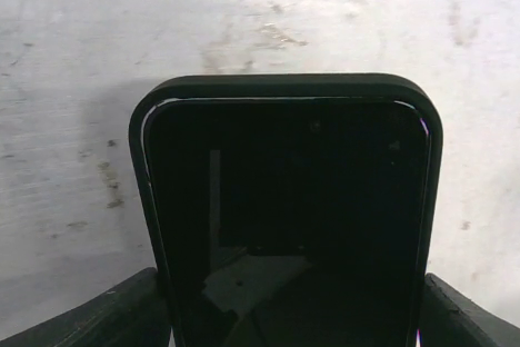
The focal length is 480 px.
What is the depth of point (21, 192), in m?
0.135
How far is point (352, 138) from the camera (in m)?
0.113
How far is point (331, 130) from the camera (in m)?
0.112
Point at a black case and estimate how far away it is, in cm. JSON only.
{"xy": [296, 86], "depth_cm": 10.7}
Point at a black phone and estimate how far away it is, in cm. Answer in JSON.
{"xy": [286, 161], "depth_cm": 11.5}
